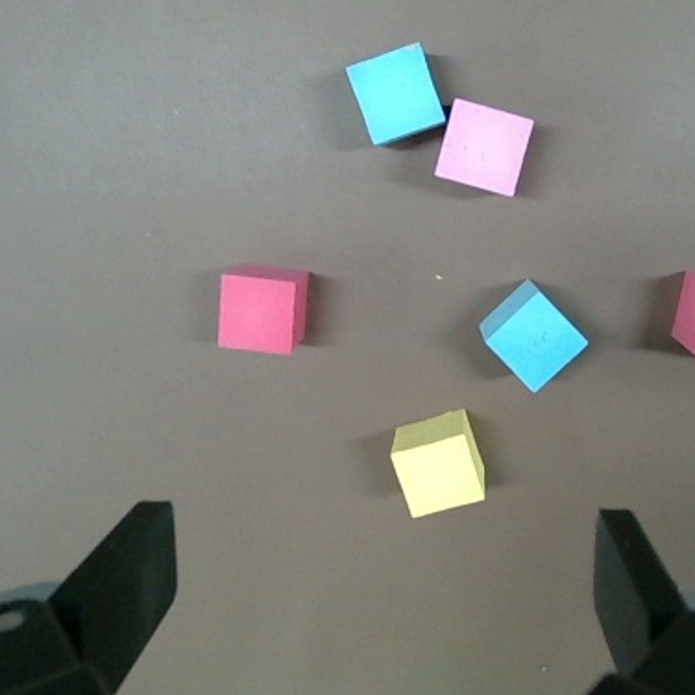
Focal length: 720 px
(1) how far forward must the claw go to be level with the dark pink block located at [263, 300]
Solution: 39.9 centimetres
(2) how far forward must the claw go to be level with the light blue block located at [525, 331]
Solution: 39.9 centimetres
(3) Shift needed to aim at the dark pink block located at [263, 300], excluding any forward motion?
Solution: 12.2 centimetres left and 0.8 centimetres up
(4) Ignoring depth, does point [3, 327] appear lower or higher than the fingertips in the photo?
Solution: higher
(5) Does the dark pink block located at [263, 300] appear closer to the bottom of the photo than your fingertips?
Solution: no
